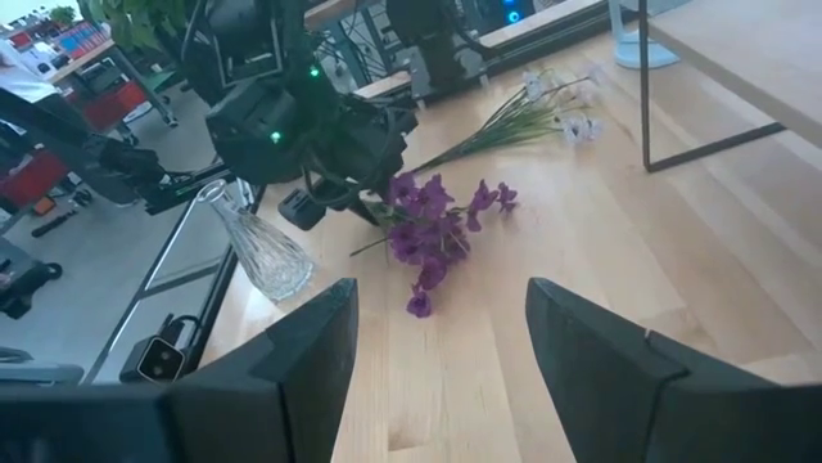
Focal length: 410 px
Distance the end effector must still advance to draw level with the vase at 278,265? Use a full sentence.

In the pointing direction, the distance still to close between the jaws and the vase at 278,265 is 32.7 cm.

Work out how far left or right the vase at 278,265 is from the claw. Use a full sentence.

To line the gripper up with the vase at 278,265, it needs to move 16.2 cm left.

